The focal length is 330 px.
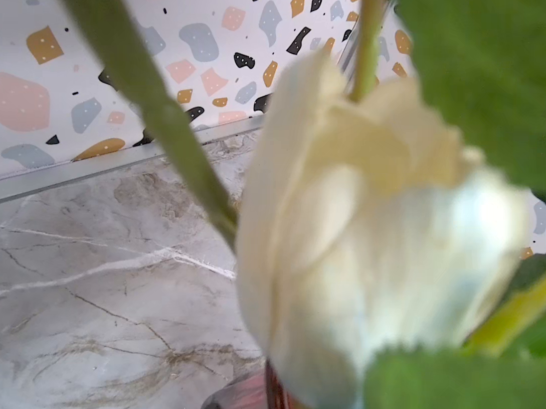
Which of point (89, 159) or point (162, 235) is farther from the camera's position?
point (89, 159)

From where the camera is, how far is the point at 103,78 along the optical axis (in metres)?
0.365

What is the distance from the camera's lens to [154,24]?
1.191 ft

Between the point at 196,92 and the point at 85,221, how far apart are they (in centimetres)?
21.1

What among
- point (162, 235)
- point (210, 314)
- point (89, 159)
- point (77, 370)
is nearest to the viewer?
point (77, 370)

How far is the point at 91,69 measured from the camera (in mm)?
351

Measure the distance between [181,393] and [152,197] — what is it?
0.195 metres

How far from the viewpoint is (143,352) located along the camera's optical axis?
282 millimetres

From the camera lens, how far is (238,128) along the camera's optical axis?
20.02 inches

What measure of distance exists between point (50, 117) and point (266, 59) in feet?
0.939

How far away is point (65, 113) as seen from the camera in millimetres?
361

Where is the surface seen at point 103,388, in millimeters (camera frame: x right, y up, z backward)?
(-128, -132, -259)

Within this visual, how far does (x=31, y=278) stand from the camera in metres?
0.292

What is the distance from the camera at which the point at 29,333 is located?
268mm

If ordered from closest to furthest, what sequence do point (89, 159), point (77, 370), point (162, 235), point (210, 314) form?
point (77, 370) < point (210, 314) < point (162, 235) < point (89, 159)

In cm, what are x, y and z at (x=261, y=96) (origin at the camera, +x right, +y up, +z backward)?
(-1.6, 16.3, -56.1)

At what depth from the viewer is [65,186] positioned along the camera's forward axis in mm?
356

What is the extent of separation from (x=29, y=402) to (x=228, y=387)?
0.458ft

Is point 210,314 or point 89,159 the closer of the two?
point 210,314

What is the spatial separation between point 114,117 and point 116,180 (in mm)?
73

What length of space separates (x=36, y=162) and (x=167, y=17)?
195mm

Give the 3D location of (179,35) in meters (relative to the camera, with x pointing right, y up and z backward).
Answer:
(-0.100, 0.172, -0.391)
